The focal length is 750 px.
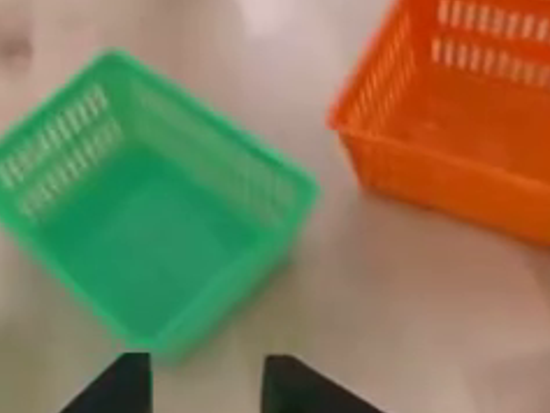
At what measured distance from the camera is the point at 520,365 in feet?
1.148

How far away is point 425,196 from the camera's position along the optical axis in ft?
1.284

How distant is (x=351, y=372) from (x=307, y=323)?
32mm

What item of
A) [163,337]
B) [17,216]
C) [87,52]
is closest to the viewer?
[163,337]

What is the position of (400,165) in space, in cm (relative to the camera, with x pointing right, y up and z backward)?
(5.7, 1.9, -37.7)

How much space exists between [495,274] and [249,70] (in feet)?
0.627

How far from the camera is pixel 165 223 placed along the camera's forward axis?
1.337 feet

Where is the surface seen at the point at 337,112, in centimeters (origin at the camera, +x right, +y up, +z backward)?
(2.7, 4.4, -37.2)

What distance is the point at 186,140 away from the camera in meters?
0.403

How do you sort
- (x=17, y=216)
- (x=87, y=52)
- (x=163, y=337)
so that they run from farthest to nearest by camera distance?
(x=87, y=52) → (x=17, y=216) → (x=163, y=337)

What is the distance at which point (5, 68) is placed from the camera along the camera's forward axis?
1.624ft

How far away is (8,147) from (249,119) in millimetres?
143

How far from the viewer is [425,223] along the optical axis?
0.397m

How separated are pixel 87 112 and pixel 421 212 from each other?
18.4 centimetres

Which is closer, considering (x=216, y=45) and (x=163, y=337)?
(x=163, y=337)

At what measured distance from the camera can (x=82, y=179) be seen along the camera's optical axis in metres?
0.422

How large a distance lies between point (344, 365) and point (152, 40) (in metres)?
0.256

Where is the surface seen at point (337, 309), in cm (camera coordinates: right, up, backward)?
(2.9, -5.0, -37.3)

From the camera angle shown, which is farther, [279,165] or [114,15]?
[114,15]

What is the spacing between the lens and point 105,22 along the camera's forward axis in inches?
20.10

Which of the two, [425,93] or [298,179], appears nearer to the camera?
[298,179]

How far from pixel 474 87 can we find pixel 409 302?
0.135 metres

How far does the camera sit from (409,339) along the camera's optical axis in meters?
0.361
